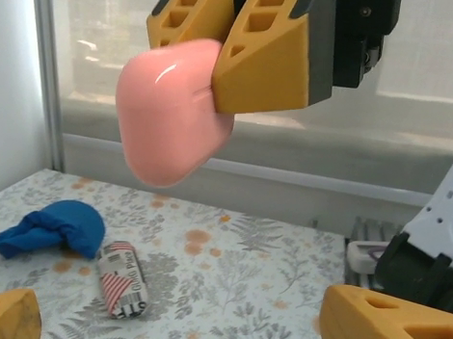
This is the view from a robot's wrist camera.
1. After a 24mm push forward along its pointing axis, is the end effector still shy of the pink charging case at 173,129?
yes
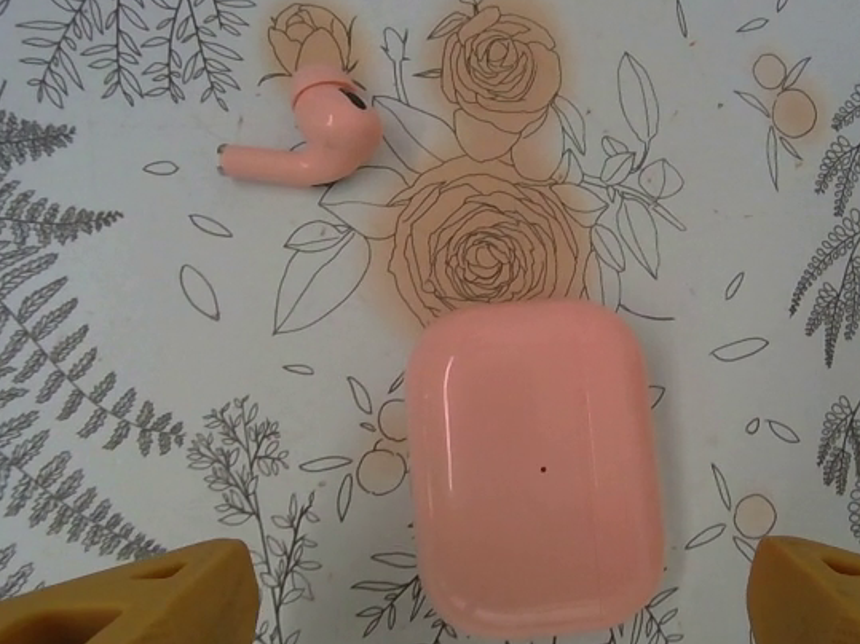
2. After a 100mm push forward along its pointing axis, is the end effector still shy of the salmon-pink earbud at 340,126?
no
